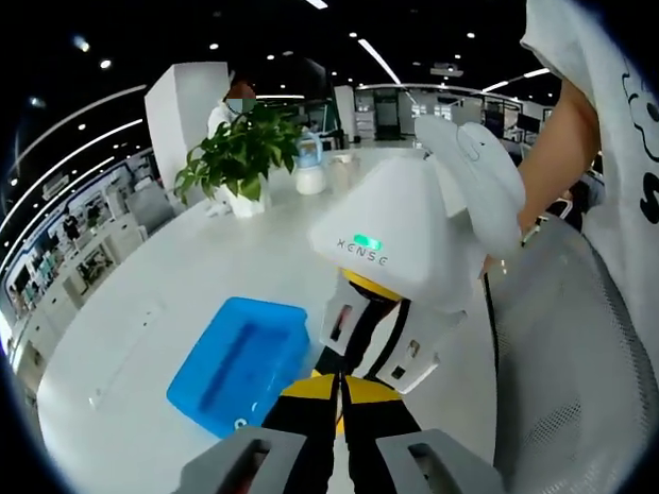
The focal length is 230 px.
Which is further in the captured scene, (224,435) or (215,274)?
(215,274)

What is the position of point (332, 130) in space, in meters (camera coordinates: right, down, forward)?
(0.011, -1.005, 1.738)

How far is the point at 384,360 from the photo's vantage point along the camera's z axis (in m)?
0.12

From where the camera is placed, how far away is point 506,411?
133 mm

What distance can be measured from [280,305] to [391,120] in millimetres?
6237

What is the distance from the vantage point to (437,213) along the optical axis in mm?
64

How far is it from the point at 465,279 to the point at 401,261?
3.0 cm

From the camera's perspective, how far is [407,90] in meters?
4.53

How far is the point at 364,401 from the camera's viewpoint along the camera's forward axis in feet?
0.25

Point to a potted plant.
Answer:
[239, 162]

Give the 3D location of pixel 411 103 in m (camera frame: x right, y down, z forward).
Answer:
(2.060, -3.808, 4.702)

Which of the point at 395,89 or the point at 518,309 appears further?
the point at 395,89

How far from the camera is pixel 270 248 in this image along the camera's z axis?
0.49m

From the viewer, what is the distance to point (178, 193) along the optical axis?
54.0 cm

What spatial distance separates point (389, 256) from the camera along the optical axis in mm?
67

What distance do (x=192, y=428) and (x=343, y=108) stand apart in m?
6.47

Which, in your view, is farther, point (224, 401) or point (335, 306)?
point (224, 401)

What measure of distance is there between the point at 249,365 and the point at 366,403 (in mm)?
225
